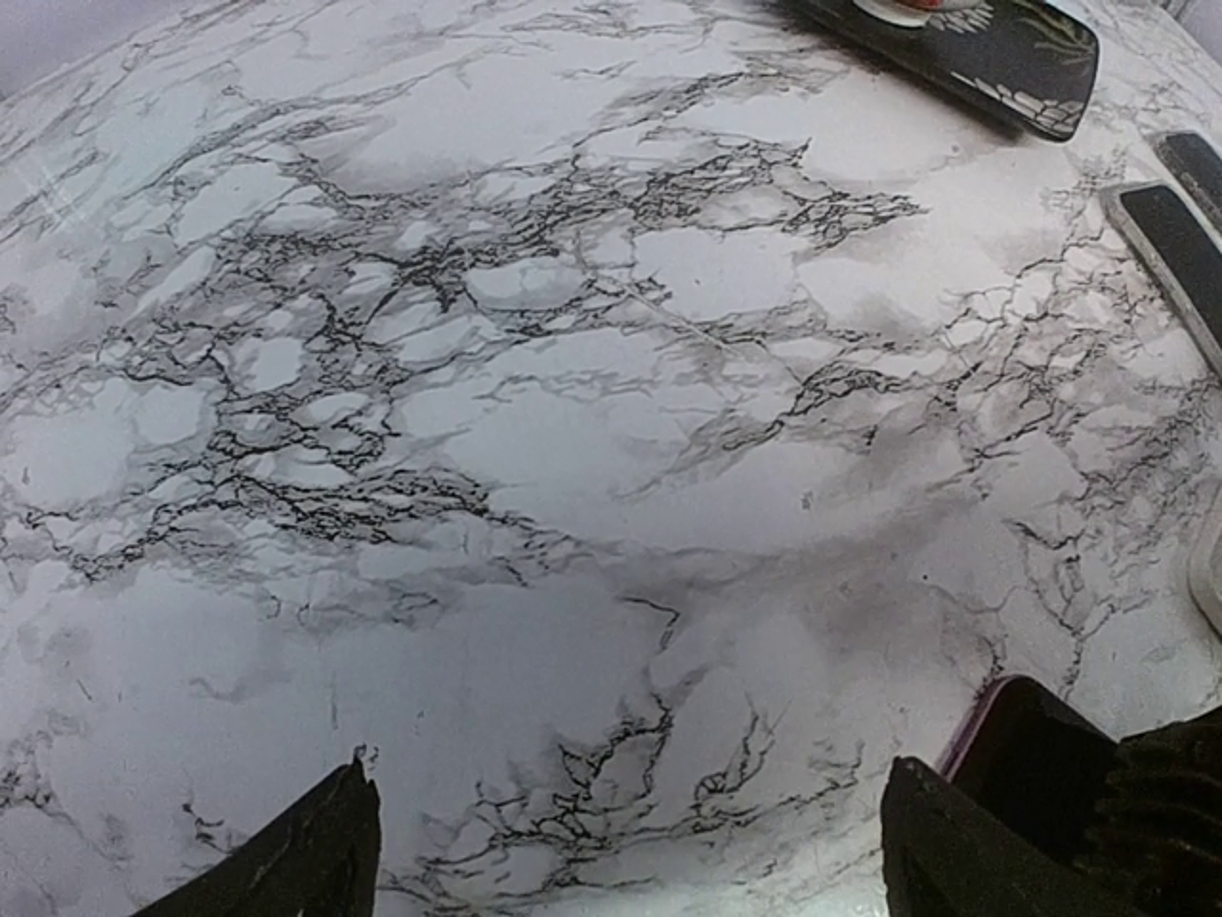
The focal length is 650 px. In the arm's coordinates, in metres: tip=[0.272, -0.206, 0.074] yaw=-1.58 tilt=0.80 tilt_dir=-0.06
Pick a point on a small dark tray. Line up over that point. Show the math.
Small dark tray: pixel (1020, 58)
Where the gripper would land: (617, 770)
Offset right in the picture ~ 0.241 m
Offset up in the picture ~ 0.342 m
Picture right, in the arm's axes = (cos(yaw), sin(yaw)) = (cos(-1.58), sin(-1.58)) = (-0.009, -1.000)
Picture up, in the arm's axes = (-sin(yaw), cos(yaw)) = (1.000, -0.009)
Move = offset right * picture right + offset up * picture up = 0.241 * (-0.009, -1.000) + 0.342 * (1.000, -0.009) = (0.340, -0.244) m
Goal = tip + move = (0.272, -0.206) + (0.340, -0.244) = (0.612, -0.450) m
Distance to move = sqrt(0.340**2 + (-0.244)**2) = 0.418 m
Already lined up (within 0.02 m)? 0.418 >= 0.02, so no
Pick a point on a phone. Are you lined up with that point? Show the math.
Phone: pixel (1152, 214)
Where the gripper would land: (617, 770)
Offset right in the picture ~ 0.272 m
Offset up in the picture ~ 0.219 m
Picture right, in the arm's axes = (cos(yaw), sin(yaw)) = (cos(-1.58), sin(-1.58)) = (-0.009, -1.000)
Picture up, in the arm's axes = (-sin(yaw), cos(yaw)) = (1.000, -0.009)
Move = offset right * picture right + offset up * picture up = 0.272 * (-0.009, -1.000) + 0.219 * (1.000, -0.009) = (0.217, -0.274) m
Goal = tip + move = (0.272, -0.206) + (0.217, -0.274) = (0.489, -0.480) m
Distance to move = sqrt(0.217**2 + (-0.274)**2) = 0.350 m
Lined up (within 0.02 m)? 0.350 >= 0.02, so no
